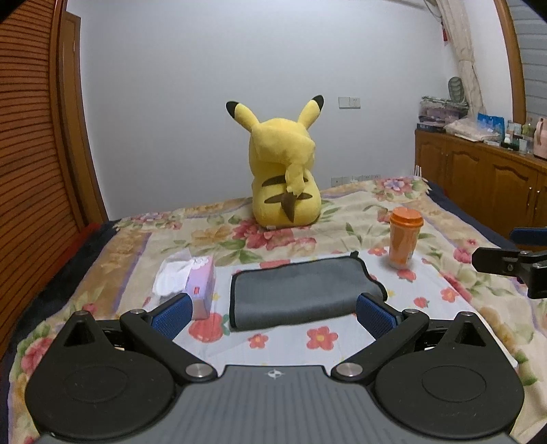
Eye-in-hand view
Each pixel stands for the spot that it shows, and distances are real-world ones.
How far is the point at (x=258, y=263) to the point at (x=93, y=94)?
=> 1.85 meters.
Report the depth value at the point at (x=258, y=263).
=> 0.62 meters.
Relative to the camera, is the point at (x=79, y=110) nearer than the point at (x=482, y=227)?
=> No.
Say whether the point at (x=146, y=97) is located less than 0.6 meters from the camera that shot this.
=> No.
